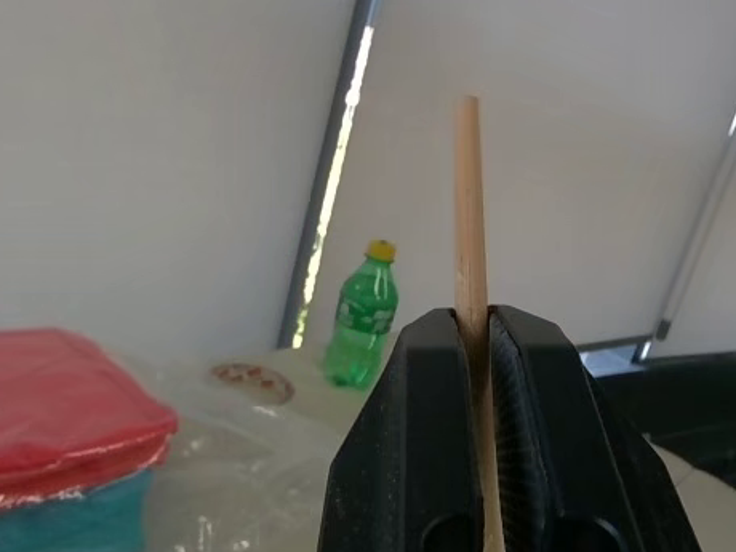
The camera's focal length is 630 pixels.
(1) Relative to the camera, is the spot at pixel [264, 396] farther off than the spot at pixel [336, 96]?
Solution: No.
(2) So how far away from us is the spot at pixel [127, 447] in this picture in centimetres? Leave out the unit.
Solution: 35.7
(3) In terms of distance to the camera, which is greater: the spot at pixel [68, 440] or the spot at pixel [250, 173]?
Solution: spot at pixel [250, 173]
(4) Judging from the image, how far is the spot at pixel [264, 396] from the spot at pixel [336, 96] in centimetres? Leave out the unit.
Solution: 46.2
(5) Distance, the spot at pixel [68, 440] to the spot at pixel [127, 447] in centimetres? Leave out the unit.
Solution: 3.1
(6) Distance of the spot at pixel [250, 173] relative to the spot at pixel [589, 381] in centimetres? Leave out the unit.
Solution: 80.2
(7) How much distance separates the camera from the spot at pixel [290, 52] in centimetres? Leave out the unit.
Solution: 81.1
